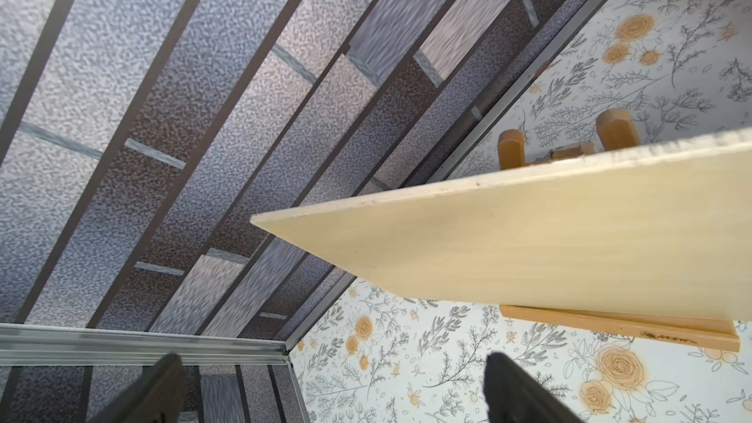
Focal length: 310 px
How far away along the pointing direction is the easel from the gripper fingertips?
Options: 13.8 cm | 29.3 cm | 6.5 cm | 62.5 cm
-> 13.8 cm
